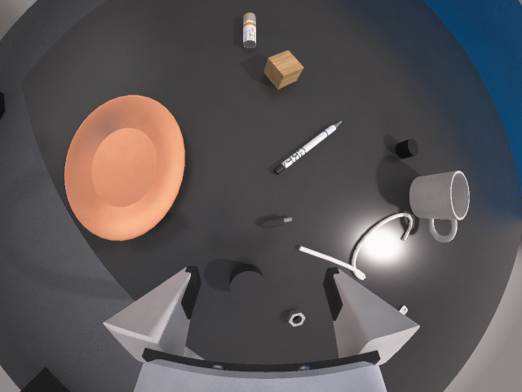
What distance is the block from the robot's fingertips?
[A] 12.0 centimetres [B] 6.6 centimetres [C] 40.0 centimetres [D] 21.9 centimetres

[D]

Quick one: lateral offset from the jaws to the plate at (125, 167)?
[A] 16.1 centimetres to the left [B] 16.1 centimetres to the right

[A]

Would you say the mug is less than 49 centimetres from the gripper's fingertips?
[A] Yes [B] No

[A]

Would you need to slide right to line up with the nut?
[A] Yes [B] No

[A]

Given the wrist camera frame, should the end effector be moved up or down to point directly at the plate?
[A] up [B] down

[A]

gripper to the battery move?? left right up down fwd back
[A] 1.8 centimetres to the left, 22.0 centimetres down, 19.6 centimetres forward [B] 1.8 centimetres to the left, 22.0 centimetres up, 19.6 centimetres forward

[B]

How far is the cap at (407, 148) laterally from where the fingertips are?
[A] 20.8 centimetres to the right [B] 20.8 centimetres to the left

[A]

